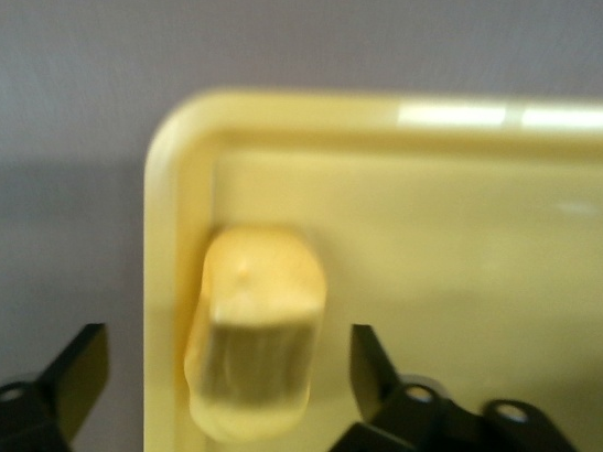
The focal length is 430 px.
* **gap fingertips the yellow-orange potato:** 1.1 inches
